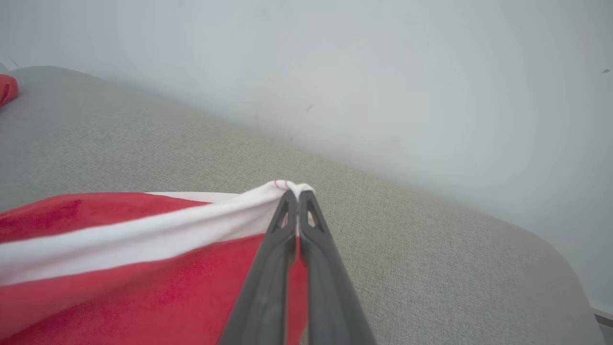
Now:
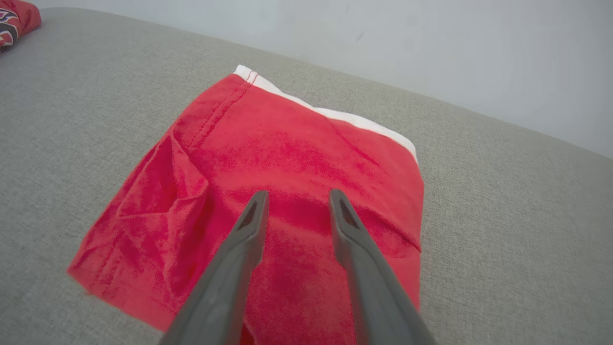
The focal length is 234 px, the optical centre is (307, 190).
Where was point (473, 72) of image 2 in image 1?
[405, 145]
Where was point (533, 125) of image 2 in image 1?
[464, 191]
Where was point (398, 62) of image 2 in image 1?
[341, 132]
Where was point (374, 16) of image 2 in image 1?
[317, 95]
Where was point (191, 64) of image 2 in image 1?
[137, 148]
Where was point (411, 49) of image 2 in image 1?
[351, 123]
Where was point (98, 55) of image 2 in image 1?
[57, 135]
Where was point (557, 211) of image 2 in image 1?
[430, 303]
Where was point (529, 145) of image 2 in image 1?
[428, 230]
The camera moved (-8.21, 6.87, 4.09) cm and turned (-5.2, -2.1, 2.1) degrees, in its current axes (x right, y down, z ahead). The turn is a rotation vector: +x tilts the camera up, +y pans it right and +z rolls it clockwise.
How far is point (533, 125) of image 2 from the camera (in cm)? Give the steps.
In image 1: (464, 191)
Lens distortion: too large to triangulate
Depth: about 41.2 cm
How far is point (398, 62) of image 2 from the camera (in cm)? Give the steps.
In image 1: (341, 132)
Lens distortion: small
Without the rotation = (341, 132) rotated by (5.2, 2.1, -2.1) degrees = (348, 107)
Parallax in x = 348 - 398 = -50 px
Pixels from centre = 348 - 307 = 41 px
Depth = (focal length * move right - pixels from centre * move ahead) / parallax = (234 * (-8.21) - 41 * 4.09) / (-50) = (-1921.14 - 167.69) / (-50) = -2088.83 / (-50) = 41.8 cm
